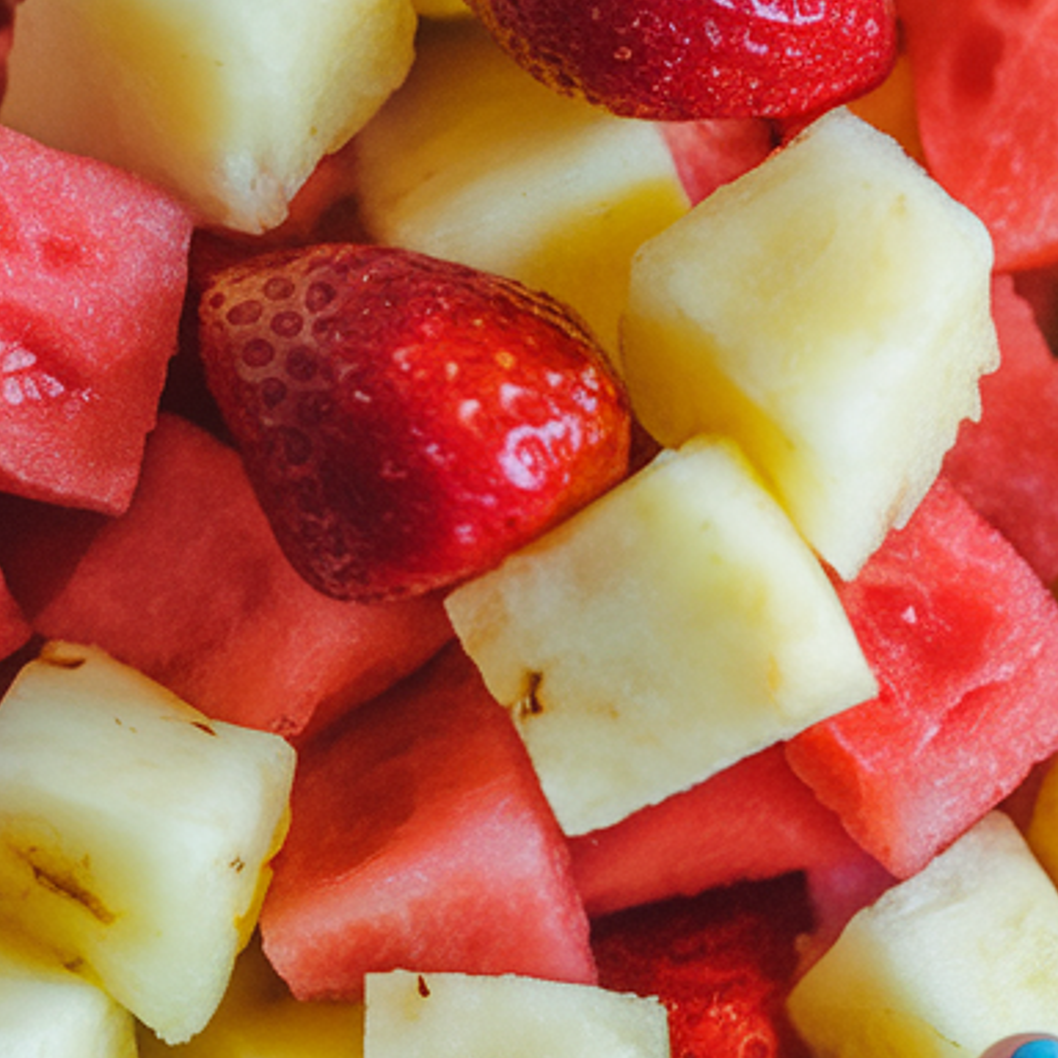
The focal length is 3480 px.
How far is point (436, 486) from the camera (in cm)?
30.4
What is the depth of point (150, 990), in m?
0.31
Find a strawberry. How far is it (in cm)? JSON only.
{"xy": [409, 414], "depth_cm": 30.3}
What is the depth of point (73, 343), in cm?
32.5
